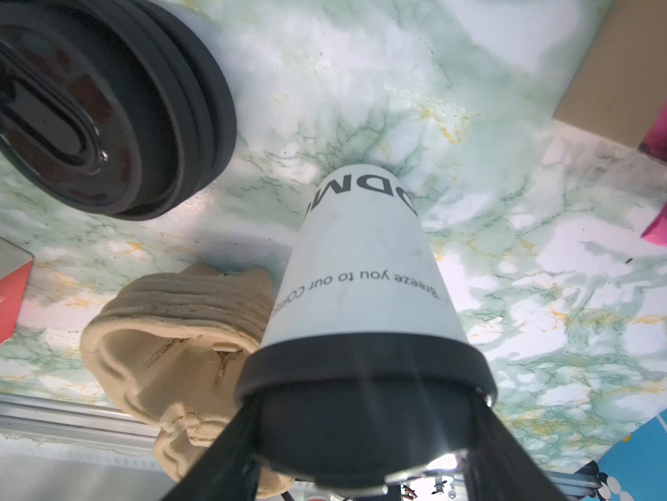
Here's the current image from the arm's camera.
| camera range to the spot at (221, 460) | 2.7 inches |
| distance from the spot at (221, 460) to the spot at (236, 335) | 3.1 inches |
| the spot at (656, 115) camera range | 3.5 inches |
